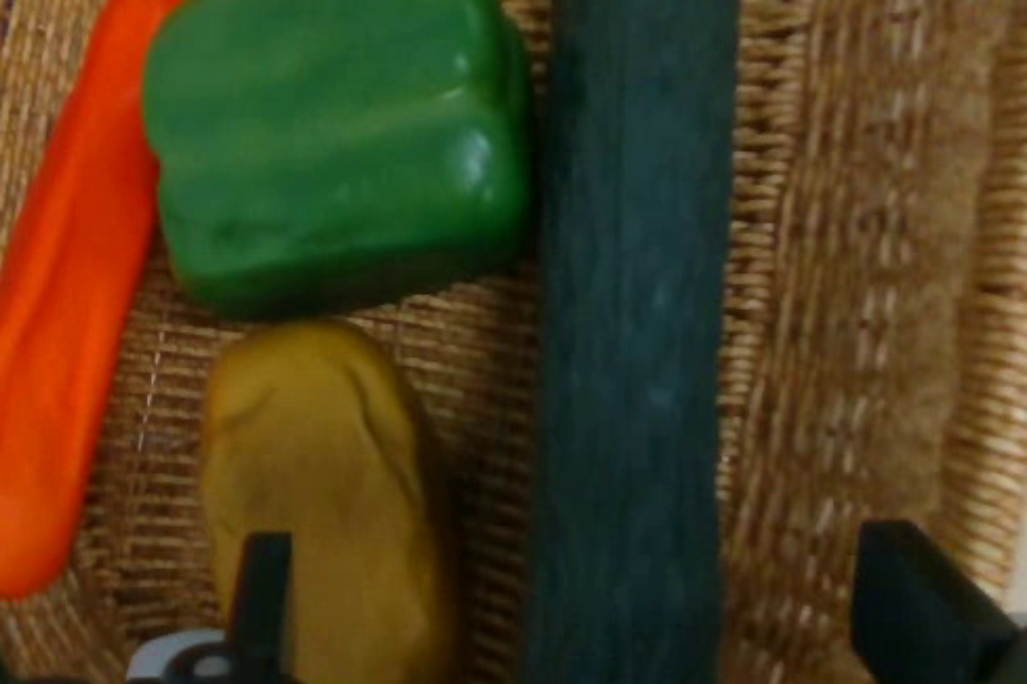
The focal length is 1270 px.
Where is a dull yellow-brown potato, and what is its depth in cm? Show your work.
Location: (316, 432)
Opposite edges: (210, 540), (448, 506)
Size in pixels = sqrt((448 - 210)^2 + (540 - 506)^2) = 240 px
Physical size: about 4.8 cm
Depth = focal length * physical size / size in pixels = 1270 * 4.8 / 240 = 25.4 cm
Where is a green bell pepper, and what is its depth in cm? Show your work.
Location: (335, 106)
Opposite edges: (160, 162), (528, 105)
Size in pixels = sqrt((528 - 160)^2 + (162 - 105)^2) = 372 px
Physical size: about 7.6 cm
Depth = focal length * physical size / size in pixels = 1270 * 7.6 / 372 = 25.9 cm
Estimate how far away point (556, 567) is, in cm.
21.7
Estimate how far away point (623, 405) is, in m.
0.214
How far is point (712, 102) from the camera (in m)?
0.224
